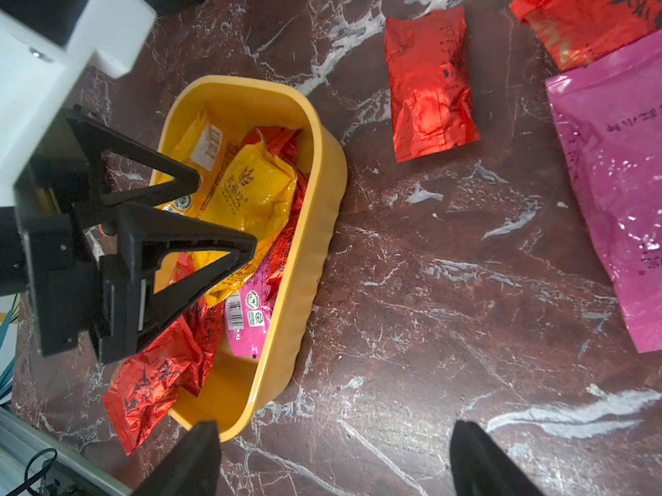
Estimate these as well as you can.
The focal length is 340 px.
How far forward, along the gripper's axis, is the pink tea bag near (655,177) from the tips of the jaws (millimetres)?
92 millimetres
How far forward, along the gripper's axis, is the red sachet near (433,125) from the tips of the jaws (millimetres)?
170 millimetres
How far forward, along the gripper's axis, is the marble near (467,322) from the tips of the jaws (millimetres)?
120 millimetres
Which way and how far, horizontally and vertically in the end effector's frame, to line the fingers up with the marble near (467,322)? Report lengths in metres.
Right: 0.089 metres / down: 0.057 metres
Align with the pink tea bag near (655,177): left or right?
Right
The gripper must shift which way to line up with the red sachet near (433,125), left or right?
Right
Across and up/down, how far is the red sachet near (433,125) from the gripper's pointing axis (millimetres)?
Right: 64 millimetres / up: 54 millimetres
